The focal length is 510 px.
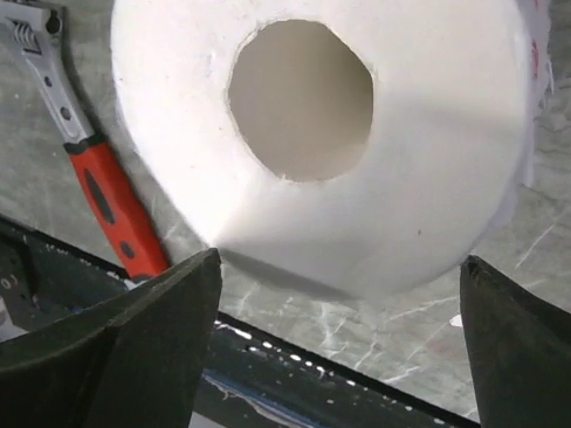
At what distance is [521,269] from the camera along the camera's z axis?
0.784 feet

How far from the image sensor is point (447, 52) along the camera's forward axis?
3.99 inches

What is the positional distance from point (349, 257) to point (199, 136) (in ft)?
0.175

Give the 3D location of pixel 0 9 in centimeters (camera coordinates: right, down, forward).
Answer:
(-16.3, -11.8, 31.2)

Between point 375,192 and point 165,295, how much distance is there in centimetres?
5.4

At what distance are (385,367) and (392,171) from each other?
229mm

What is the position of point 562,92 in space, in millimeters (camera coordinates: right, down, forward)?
(113, -49, 192)

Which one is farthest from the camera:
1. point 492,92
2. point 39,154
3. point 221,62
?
point 39,154

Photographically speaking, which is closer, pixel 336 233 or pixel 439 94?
pixel 439 94

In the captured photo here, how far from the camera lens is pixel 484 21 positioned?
0.096 metres

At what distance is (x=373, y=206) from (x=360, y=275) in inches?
0.87

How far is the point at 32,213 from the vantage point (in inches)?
17.00

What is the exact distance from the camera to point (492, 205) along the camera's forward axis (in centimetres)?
11.0

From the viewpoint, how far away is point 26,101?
367 mm

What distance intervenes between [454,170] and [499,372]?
4.5 cm

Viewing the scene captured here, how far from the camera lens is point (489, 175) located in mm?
108

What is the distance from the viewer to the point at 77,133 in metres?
0.340

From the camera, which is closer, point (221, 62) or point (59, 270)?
point (221, 62)

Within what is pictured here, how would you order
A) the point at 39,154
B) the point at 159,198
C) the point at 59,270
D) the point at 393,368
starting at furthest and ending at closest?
the point at 59,270 → the point at 39,154 → the point at 159,198 → the point at 393,368

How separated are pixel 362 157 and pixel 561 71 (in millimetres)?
120

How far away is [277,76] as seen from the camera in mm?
129

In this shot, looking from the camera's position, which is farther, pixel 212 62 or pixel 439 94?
pixel 212 62

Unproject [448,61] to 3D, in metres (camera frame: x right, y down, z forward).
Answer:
(0.034, -0.032, 0.102)
